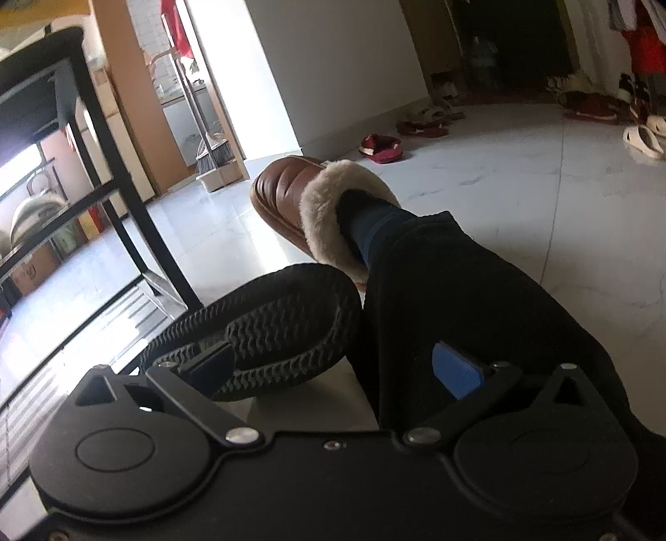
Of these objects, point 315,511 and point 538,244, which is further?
point 538,244

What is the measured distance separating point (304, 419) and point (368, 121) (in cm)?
115.9

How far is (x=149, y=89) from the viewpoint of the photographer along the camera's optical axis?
1.907 metres

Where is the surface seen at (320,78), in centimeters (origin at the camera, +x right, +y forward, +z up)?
(-5.5, 94.1, 70.3)

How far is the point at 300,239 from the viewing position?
387mm

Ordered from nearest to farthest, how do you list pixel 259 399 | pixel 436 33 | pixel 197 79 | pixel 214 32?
pixel 259 399, pixel 214 32, pixel 197 79, pixel 436 33

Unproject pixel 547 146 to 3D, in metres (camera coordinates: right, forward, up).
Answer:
(0.576, 0.639, 0.351)

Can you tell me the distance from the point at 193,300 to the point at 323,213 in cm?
20.3

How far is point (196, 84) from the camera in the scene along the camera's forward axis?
1149 mm

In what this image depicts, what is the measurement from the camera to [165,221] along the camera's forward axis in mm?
1255

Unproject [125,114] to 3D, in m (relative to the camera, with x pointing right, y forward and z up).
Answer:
(-1.734, 1.842, 1.331)

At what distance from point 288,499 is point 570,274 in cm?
37.9

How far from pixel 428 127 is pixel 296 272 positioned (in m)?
0.991

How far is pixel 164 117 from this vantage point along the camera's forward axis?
207.9cm

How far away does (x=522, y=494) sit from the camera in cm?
3.5

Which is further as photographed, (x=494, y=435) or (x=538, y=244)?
(x=538, y=244)

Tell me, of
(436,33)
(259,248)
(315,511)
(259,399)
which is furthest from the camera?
(436,33)

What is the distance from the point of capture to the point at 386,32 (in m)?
1.136

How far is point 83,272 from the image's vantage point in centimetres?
121.1

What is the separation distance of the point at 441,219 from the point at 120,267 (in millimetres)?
1159

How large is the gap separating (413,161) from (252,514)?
0.861 metres

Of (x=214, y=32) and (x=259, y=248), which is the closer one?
(x=259, y=248)

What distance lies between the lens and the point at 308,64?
894mm
